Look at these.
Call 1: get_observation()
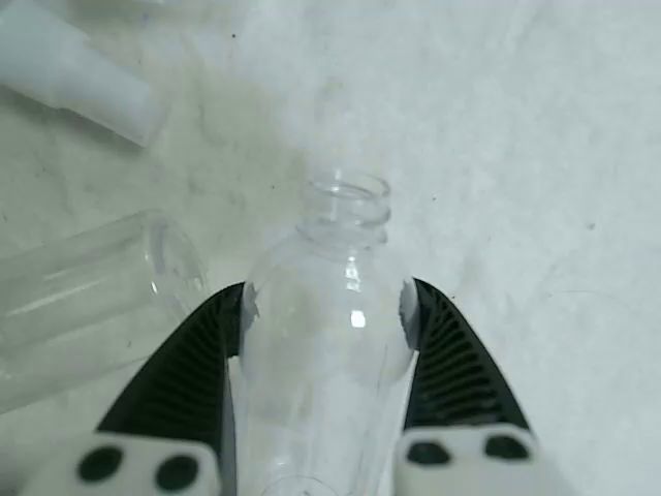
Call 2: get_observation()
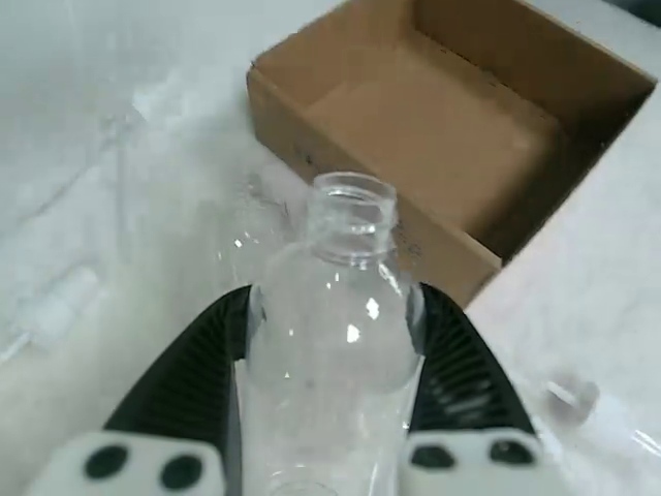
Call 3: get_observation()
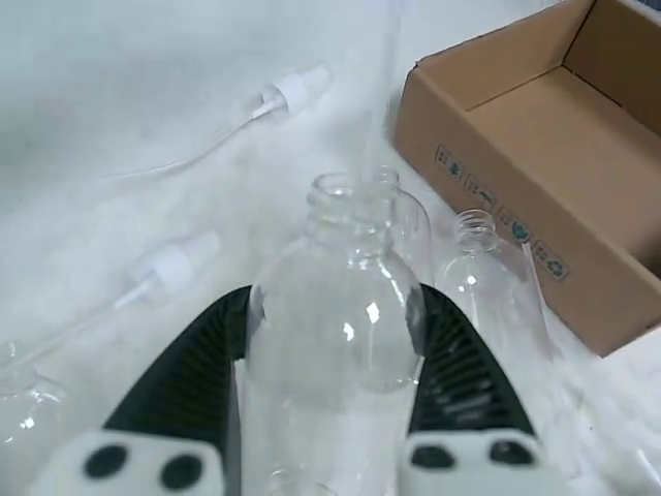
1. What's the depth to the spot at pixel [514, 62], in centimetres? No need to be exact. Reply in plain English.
The z-distance from the camera to the spot at pixel [514, 62] is 30 cm.
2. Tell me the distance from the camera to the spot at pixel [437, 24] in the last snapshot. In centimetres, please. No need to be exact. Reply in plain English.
The depth of the spot at pixel [437, 24] in the last snapshot is 38 cm.
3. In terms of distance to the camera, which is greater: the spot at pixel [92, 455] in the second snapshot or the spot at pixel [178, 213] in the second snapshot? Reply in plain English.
Between the spot at pixel [92, 455] in the second snapshot and the spot at pixel [178, 213] in the second snapshot, the more distant from the lens is the spot at pixel [178, 213] in the second snapshot.
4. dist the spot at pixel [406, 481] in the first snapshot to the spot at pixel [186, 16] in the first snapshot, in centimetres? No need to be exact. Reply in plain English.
From the spot at pixel [406, 481] in the first snapshot to the spot at pixel [186, 16] in the first snapshot it is 13 cm.
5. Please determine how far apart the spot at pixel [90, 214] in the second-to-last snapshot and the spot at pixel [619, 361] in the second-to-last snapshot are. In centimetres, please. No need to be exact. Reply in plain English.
The direct distance between the spot at pixel [90, 214] in the second-to-last snapshot and the spot at pixel [619, 361] in the second-to-last snapshot works out to 29 cm.
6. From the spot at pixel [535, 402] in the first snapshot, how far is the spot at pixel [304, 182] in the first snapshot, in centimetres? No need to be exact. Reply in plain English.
The straight-line distance between the spot at pixel [535, 402] in the first snapshot and the spot at pixel [304, 182] in the first snapshot is 12 cm.
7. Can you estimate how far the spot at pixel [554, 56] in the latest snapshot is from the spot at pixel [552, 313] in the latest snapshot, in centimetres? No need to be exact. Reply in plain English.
The spot at pixel [552, 313] in the latest snapshot and the spot at pixel [554, 56] in the latest snapshot sit about 20 cm from each other.
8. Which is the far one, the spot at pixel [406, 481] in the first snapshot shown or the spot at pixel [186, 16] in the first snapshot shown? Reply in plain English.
Of the spot at pixel [406, 481] in the first snapshot shown and the spot at pixel [186, 16] in the first snapshot shown, the camera is farther from the spot at pixel [186, 16] in the first snapshot shown.
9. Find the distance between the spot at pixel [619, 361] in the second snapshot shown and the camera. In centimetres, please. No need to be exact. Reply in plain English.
Relative to the camera, the spot at pixel [619, 361] in the second snapshot shown sits at a depth of 24 cm.
